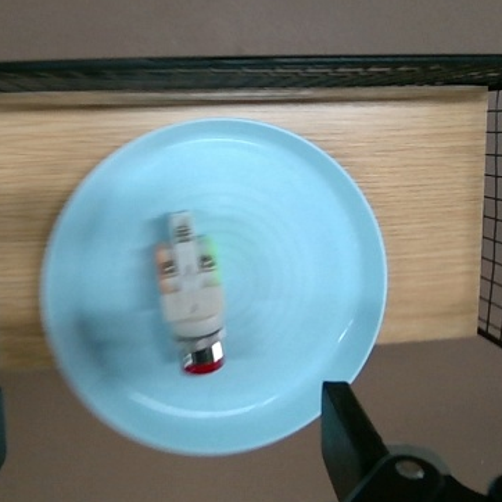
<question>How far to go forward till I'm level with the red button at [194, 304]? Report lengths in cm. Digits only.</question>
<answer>10.5</answer>
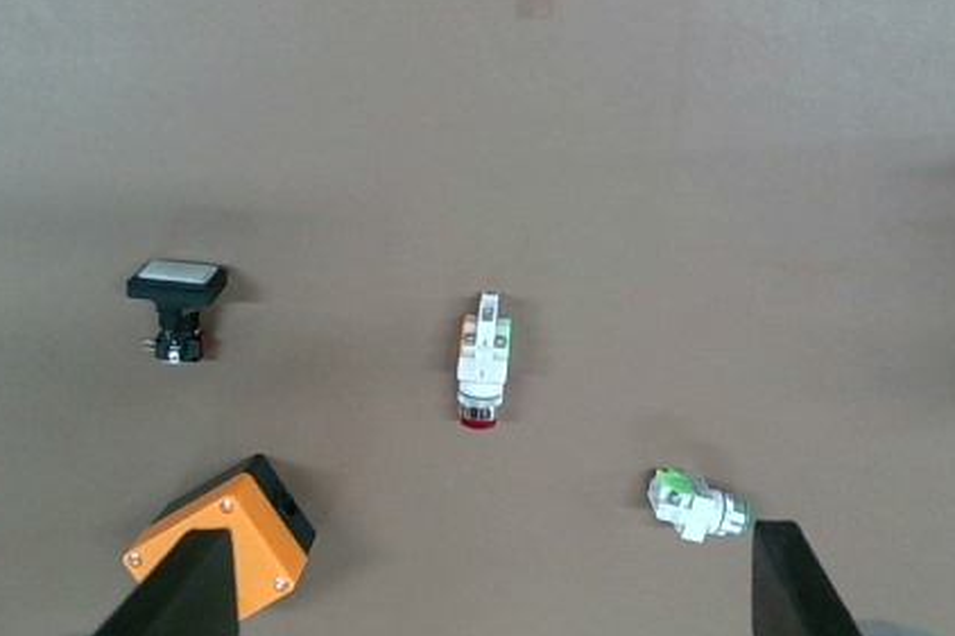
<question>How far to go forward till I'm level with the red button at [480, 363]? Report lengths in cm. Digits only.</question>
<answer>36.7</answer>
